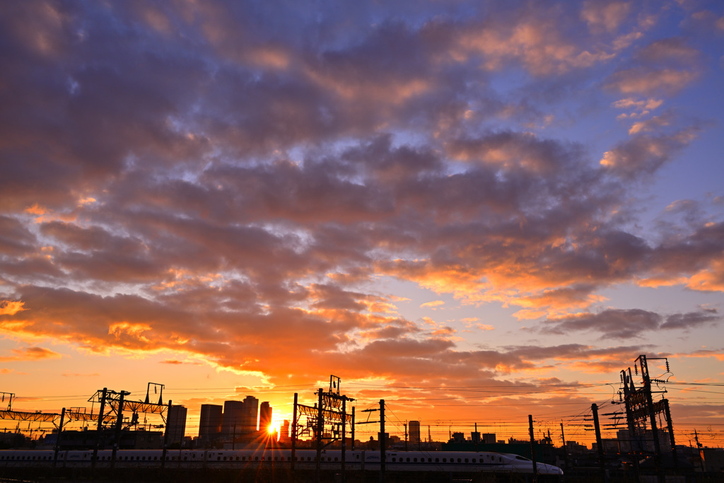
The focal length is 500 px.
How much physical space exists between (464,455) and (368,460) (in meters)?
12.3

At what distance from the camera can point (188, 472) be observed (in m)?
51.5

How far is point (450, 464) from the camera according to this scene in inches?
2387

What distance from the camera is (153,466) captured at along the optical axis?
72.2 metres

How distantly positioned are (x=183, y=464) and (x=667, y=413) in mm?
63710

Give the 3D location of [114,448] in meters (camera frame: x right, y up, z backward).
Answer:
(-29.41, -24.66, -59.47)

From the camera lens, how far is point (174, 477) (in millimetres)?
56688

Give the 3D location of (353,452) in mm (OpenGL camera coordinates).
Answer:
(-1035, -26907, -63594)

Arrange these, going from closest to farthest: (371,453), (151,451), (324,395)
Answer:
1. (324,395)
2. (371,453)
3. (151,451)

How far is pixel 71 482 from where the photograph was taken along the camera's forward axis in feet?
183

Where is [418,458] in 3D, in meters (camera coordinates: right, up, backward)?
(7.02, -27.12, -62.44)

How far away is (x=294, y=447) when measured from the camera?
158ft

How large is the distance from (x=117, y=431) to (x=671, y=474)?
66715 mm

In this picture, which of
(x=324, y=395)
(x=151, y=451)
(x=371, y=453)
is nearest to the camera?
(x=324, y=395)

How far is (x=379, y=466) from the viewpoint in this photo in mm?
64500

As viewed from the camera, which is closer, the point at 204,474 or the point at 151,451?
the point at 204,474

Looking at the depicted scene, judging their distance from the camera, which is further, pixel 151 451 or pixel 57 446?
pixel 151 451

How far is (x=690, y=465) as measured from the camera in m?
70.6

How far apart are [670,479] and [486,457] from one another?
18959 mm

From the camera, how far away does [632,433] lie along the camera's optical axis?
239ft

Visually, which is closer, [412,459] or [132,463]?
[412,459]

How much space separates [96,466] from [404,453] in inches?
1968

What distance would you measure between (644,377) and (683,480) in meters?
12.9
